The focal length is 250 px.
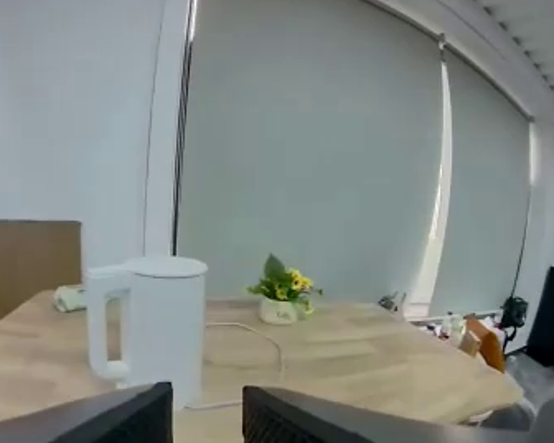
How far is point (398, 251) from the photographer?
61.36 inches

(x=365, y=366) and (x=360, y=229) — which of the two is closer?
(x=365, y=366)

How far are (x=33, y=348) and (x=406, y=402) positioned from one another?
32.70 inches

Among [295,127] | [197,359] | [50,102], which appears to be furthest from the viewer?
[295,127]

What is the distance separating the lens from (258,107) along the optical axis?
1.197 metres

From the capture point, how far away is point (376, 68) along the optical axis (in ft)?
4.798

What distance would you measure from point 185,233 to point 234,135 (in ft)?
1.679

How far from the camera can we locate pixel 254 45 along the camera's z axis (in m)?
1.184

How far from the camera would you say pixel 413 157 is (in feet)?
5.166

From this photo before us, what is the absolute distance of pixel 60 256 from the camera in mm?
731

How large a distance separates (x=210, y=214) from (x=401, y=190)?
1.153 m

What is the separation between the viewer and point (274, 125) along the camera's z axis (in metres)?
1.229

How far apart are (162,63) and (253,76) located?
1.520ft

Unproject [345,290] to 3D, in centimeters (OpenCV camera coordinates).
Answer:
(40.3, 38.4, 142.3)

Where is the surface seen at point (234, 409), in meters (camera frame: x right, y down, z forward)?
(-0.056, 0.320, 0.349)

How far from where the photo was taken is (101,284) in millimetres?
258

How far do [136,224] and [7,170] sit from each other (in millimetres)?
622

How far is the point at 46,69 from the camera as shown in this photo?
692 millimetres

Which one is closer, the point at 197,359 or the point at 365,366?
the point at 197,359

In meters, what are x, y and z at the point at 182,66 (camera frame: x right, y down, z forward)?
(-0.357, -0.670, 0.941)

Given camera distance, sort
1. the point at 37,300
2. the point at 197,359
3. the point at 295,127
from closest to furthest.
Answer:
1. the point at 197,359
2. the point at 37,300
3. the point at 295,127

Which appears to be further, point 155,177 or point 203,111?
point 203,111

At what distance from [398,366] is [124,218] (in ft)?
3.357
